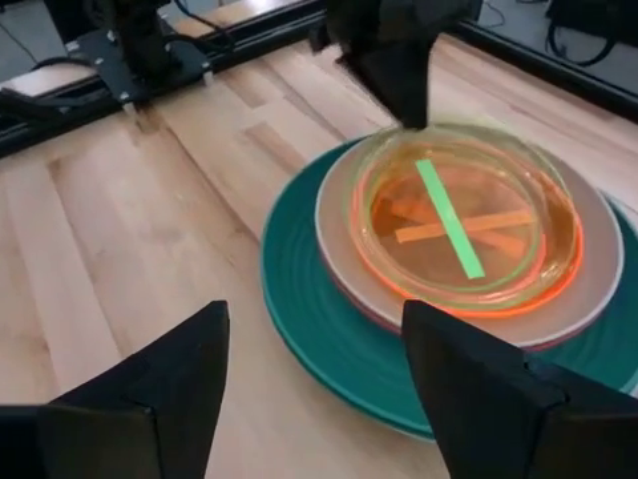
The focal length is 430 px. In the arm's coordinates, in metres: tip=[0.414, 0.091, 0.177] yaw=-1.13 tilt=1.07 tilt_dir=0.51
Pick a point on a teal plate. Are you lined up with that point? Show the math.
Teal plate: at (298, 278)
Going straight down, the gripper lands: below the picture
Gap right in the picture ≈ -0.019 m
Gap up in the picture ≈ 0.122 m
Picture right, in the arm's axes = (cos(yaw), sin(yaw)) = (cos(-1.13), sin(-1.13)) = (0.427, -0.904)
Picture up, in the arm's axes = (-sin(yaw), cos(yaw)) = (0.904, 0.427)
Move = gap right × picture right + gap up × picture up = -0.019 × (0.427, -0.904) + 0.122 × (0.904, 0.427) = (0.102, 0.069) m
New position = tip + move = (0.414, 0.091) + (0.102, 0.069) = (0.516, 0.160) m
Length of the move = √(0.102² + 0.069²) = 0.123 m
Lined up (within 0.02 m)? 0.123 ≥ 0.02, so no
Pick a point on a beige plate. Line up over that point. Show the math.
Beige plate: at (597, 253)
Going straight down, the gripper lands: below the picture
Gap right in the picture ≈ 0.178 m
Gap up in the picture ≈ 0.120 m
Picture right, in the arm's axes = (cos(yaw), sin(yaw)) = (cos(-1.13), sin(-1.13)) = (0.427, -0.904)
Picture up, in the arm's axes = (-sin(yaw), cos(yaw)) = (0.904, 0.427)
Move = gap right × picture right + gap up × picture up = 0.178 × (0.427, -0.904) + 0.120 × (0.904, 0.427) = (0.184, -0.110) m
New position = tip + move = (0.414, 0.091) + (0.184, -0.110) = (0.598, -0.019) m
Length of the move = √(0.184² + (-0.110)²) = 0.214 m
Already lined up (within 0.02 m)? 0.214 ≥ 0.02, so no
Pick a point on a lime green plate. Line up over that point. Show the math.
Lime green plate: at (525, 151)
Going straight down, the gripper lands: below the picture
Gap right in the picture ≈ 0.162 m
Gap up in the picture ≈ 0.213 m
Picture right, in the arm's axes = (cos(yaw), sin(yaw)) = (cos(-1.13), sin(-1.13)) = (0.427, -0.904)
Picture up, in the arm's axes = (-sin(yaw), cos(yaw)) = (0.904, 0.427)
Move = gap right × picture right + gap up × picture up = 0.162 × (0.427, -0.904) + 0.213 × (0.904, 0.427) = (0.262, -0.055) m
New position = tip + move = (0.414, 0.091) + (0.262, -0.055) = (0.676, 0.036) m
Length of the move = √(0.262² + (-0.055)²) = 0.268 m
Already lined up (within 0.02 m)? 0.268 ≥ 0.02, so no
